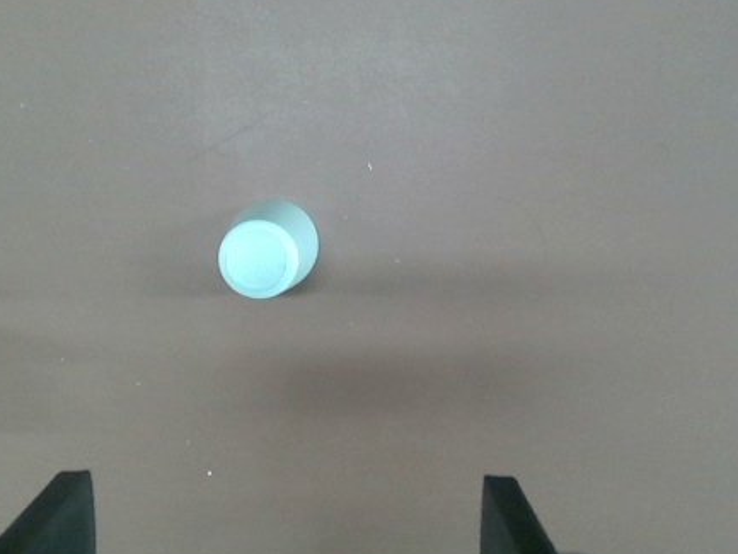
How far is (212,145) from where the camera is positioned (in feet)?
1.721

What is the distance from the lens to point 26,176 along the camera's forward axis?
52.7 centimetres

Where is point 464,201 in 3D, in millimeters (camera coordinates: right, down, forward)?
(77, -61, 536)

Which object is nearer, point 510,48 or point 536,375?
point 510,48

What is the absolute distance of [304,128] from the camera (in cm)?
52.4

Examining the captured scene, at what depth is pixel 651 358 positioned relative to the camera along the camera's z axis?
0.561 metres

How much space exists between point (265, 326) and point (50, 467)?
0.233 metres

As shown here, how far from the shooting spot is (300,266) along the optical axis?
490 millimetres

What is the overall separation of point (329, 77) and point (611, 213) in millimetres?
251

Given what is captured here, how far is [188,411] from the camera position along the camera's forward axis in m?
0.564

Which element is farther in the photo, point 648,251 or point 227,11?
point 648,251

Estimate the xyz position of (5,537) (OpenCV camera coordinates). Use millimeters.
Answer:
(-67, 48, 119)

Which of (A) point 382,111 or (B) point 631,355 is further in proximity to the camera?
(B) point 631,355

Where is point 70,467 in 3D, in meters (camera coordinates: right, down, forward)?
(-0.262, 0.168, 0.572)

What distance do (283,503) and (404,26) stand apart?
413mm

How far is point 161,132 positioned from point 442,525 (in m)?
0.411

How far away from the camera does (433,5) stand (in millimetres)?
508

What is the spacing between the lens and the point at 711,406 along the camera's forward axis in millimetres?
569

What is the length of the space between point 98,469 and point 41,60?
35.0 cm

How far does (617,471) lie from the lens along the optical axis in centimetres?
57.8
